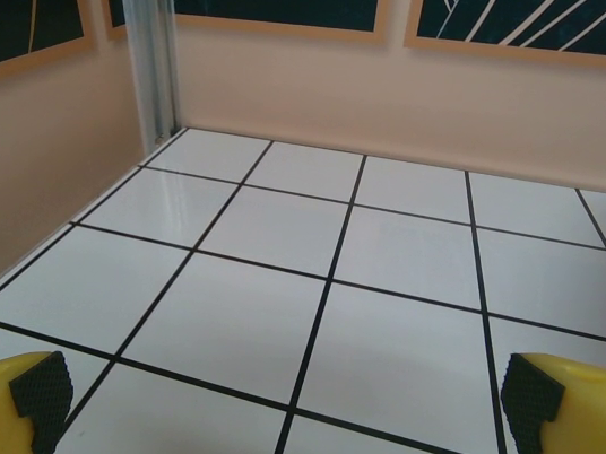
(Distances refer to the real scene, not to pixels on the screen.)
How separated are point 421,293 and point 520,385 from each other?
0.692 feet

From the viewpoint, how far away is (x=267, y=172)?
1.379ft

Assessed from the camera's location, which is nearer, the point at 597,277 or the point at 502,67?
the point at 597,277

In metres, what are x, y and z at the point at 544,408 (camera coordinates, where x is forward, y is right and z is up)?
(0.084, 0.044, -0.033)

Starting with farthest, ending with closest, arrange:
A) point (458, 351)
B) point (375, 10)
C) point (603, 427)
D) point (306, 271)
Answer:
point (375, 10)
point (306, 271)
point (458, 351)
point (603, 427)

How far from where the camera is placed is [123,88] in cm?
45.2

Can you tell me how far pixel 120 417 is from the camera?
213 mm

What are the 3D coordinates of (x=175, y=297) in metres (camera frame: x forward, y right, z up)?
(0.280, -0.081, -0.045)

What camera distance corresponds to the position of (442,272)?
0.318m

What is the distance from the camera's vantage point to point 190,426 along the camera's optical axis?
0.213 m

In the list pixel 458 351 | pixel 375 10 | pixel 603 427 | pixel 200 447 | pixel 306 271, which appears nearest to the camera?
pixel 603 427

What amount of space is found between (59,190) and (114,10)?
0.190 meters

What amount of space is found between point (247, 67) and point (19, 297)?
32.7 cm

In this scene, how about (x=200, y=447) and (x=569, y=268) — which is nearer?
(x=200, y=447)

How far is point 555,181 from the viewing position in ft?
1.522

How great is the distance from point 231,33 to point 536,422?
469 millimetres

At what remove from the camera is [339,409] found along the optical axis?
22.6cm

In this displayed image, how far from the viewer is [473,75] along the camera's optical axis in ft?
1.428

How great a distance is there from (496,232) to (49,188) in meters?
0.369

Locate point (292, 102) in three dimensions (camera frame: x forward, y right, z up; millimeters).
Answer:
(492, -12, 139)

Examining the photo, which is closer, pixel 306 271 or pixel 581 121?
pixel 306 271

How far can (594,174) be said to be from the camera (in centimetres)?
45.2

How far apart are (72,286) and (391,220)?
0.240 metres
